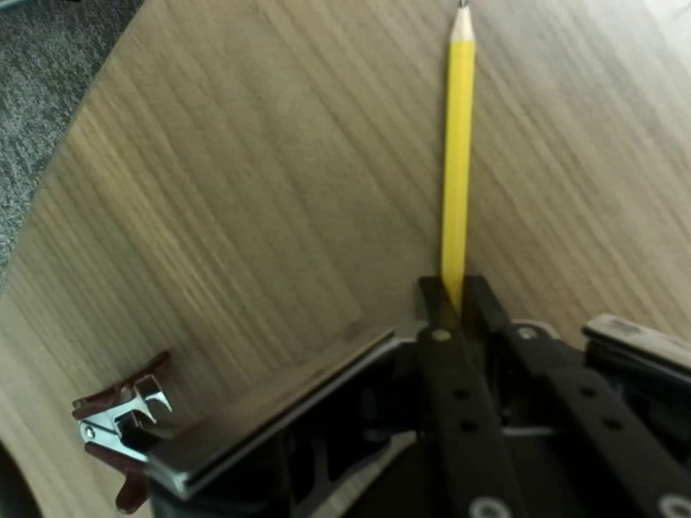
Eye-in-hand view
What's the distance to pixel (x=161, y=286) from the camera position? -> 20.8 centimeters
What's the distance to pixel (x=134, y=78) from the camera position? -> 19.1 centimeters
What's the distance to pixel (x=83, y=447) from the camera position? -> 24.1 centimeters
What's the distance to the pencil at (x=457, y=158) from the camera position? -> 15.8 centimeters
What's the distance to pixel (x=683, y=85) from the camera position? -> 14.0 centimeters
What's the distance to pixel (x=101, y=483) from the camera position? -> 24.4 centimeters
